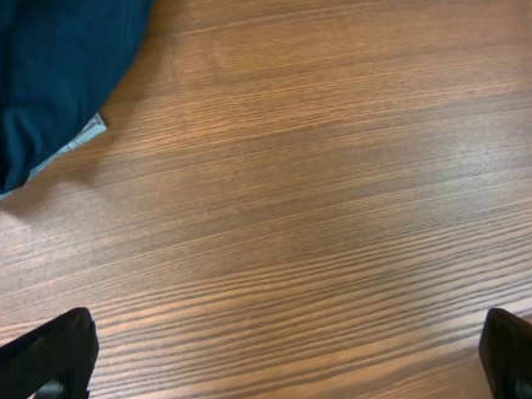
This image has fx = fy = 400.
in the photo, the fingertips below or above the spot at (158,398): above
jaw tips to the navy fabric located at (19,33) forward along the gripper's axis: 204 mm
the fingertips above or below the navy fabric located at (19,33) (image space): below
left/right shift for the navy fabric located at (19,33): left 178 mm
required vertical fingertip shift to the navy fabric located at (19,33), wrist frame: up 49 mm
